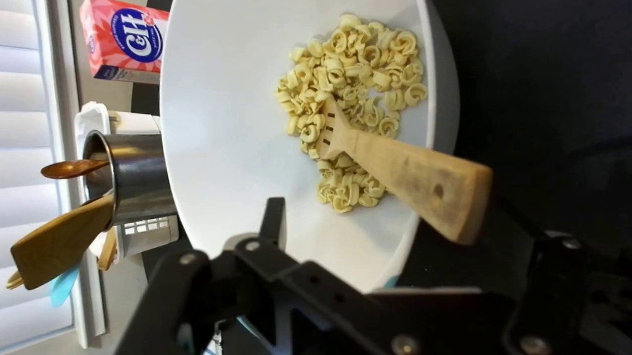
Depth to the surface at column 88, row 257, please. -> around 82.2 cm
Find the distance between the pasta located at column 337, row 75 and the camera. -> around 36.5 cm
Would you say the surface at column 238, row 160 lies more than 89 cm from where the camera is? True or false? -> false
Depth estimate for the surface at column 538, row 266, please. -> around 9.7 cm
